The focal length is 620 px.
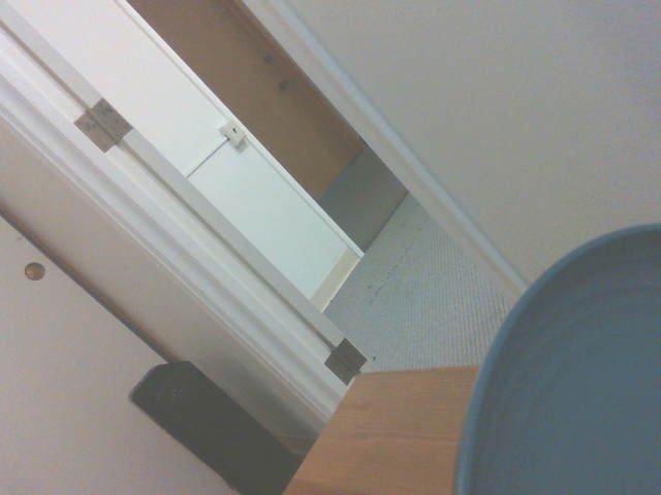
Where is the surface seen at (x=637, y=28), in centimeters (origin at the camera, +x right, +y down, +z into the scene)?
(27.5, -20.2, 55.9)

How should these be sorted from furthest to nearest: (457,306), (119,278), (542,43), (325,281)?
(325,281) > (457,306) > (119,278) > (542,43)

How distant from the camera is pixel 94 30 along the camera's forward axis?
8.918ft

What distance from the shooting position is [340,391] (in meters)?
1.658

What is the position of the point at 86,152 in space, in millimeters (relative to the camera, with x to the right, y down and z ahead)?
(-565, -242, 1476)

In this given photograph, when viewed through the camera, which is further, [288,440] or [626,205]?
[288,440]

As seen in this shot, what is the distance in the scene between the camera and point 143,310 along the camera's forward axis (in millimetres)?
1880

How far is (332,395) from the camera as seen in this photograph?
1647 millimetres

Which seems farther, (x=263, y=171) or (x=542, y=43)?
(x=263, y=171)

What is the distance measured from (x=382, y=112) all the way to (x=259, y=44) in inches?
151.18

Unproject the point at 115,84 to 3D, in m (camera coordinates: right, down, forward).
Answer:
(-0.906, -0.733, 2.689)

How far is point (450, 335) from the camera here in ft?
6.530

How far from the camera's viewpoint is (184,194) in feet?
5.313

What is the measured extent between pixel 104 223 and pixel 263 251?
1.350 m

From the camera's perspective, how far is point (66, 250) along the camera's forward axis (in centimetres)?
187.3

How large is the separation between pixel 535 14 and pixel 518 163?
183 millimetres

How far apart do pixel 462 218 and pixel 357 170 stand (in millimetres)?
3555

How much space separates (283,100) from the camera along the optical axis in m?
4.350

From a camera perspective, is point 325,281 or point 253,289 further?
point 325,281

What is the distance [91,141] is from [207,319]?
0.520 metres

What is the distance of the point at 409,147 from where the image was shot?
0.817 metres

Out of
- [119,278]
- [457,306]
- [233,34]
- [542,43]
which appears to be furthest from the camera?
[233,34]

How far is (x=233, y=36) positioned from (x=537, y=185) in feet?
12.730
